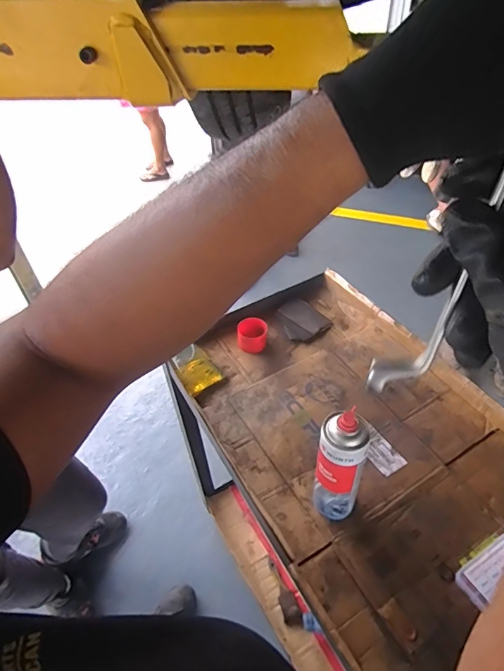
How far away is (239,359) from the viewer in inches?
37.05

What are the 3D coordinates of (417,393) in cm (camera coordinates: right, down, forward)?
(31.6, 11.1, 81.8)

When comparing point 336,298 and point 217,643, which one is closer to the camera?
point 217,643

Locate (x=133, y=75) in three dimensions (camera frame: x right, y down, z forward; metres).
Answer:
(-0.106, -0.232, 0.381)

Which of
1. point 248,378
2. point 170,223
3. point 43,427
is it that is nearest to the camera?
point 170,223

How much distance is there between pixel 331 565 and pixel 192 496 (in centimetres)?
103.3

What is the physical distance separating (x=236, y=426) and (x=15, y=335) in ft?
1.904

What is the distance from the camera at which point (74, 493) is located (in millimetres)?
996

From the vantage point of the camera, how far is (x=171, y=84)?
387 millimetres

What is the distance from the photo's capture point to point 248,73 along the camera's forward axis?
15.14 inches

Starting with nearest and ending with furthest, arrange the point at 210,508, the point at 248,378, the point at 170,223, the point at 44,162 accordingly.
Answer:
1. the point at 170,223
2. the point at 44,162
3. the point at 248,378
4. the point at 210,508

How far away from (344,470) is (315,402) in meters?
0.261

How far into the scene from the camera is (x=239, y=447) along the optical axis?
2.544 feet

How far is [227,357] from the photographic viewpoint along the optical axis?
937 mm

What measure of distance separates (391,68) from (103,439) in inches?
68.05

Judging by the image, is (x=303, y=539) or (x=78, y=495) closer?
(x=303, y=539)

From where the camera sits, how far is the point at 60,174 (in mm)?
672

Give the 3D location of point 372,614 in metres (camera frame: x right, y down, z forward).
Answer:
(0.164, 0.381, 0.584)

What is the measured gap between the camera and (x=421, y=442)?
0.758 meters

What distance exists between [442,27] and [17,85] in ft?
1.295

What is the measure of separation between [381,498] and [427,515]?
75 millimetres

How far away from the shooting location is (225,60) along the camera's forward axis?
38.1 cm
